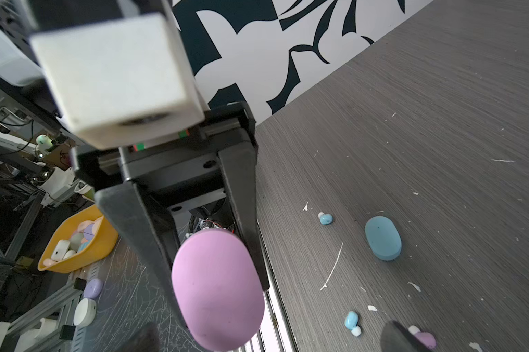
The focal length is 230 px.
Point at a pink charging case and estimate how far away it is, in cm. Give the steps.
Pixel: (217, 289)
Opposite edges: (195, 232), (241, 346)
Size in pixels = √((241 − 195)² + (346 − 232)²) = 123 px
Physical size ≈ 5.8 cm
Distance from the camera = focal length × physical size / size in pixels = 230 × 5.8 / 123 = 10.8 cm
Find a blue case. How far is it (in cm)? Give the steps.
Pixel: (383, 238)
Opposite edges: (369, 245), (398, 231)
Size in pixels = √((398 − 369)² + (245 − 231)²) = 32 px
Physical size ≈ 4.2 cm
Distance from the camera = focal length × physical size / size in pixels = 230 × 4.2 / 32 = 30.2 cm
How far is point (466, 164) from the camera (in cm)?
34.3
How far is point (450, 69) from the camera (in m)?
0.443
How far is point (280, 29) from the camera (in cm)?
56.3
